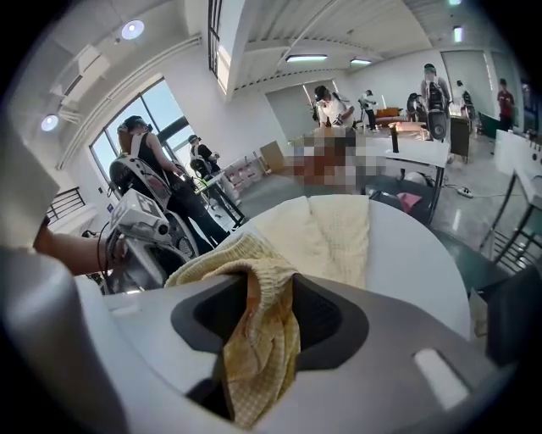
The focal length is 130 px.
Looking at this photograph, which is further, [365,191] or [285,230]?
[365,191]

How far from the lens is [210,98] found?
2752 mm

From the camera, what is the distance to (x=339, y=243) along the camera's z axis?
17.9cm

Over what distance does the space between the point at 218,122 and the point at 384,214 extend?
13.888ft

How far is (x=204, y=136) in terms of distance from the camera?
311.9 centimetres

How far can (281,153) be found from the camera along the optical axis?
13.041ft

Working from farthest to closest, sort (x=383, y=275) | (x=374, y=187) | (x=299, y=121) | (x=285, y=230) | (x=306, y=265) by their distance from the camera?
(x=299, y=121), (x=374, y=187), (x=285, y=230), (x=306, y=265), (x=383, y=275)

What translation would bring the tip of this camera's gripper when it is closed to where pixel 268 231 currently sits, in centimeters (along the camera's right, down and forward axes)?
(0.2, -0.7, 18.5)

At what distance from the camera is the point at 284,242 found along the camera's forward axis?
0.787ft

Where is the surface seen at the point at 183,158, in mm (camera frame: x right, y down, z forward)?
(-2690, -1647, 3327)

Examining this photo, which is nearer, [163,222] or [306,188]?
[163,222]

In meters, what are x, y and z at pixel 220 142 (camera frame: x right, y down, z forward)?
(-1.450, -1.983, 3.300)

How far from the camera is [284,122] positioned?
12.154ft

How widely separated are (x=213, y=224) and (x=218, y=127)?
3329mm

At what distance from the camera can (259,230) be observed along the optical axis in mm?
319

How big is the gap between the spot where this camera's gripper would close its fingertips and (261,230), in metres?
0.209

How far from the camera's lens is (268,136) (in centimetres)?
368.2

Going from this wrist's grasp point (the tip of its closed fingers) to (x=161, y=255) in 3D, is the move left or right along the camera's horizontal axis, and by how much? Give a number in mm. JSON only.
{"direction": "left", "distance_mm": 167}

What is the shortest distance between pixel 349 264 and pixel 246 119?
14.123 ft

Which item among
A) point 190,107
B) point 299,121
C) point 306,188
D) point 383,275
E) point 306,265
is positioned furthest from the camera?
point 299,121

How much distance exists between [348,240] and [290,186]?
2.185 m

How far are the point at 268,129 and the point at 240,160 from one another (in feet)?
4.654

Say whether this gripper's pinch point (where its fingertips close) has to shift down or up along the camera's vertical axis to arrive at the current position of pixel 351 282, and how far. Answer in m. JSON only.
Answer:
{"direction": "down", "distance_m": 0.031}

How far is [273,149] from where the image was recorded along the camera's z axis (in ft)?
12.622

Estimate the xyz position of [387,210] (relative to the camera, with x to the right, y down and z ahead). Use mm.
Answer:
(210, -2, 185)

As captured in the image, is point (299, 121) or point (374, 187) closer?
point (374, 187)

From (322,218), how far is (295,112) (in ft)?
16.003
